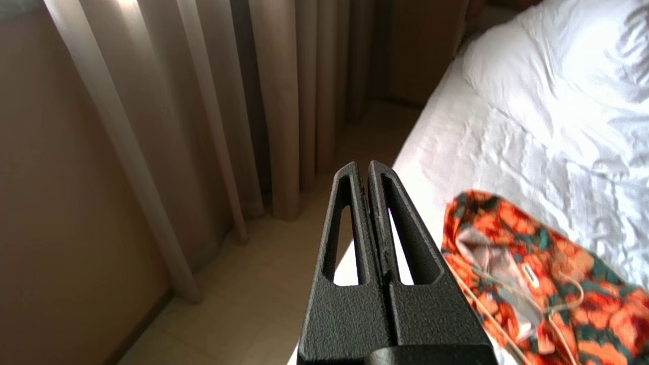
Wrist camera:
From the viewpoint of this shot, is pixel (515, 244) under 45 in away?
Yes

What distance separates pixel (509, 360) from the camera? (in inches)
25.9 in

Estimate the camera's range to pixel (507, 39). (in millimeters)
1280 mm

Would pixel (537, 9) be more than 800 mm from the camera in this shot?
Yes

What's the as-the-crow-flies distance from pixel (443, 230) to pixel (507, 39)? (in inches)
32.3 in

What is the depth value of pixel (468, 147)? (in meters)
1.129 m

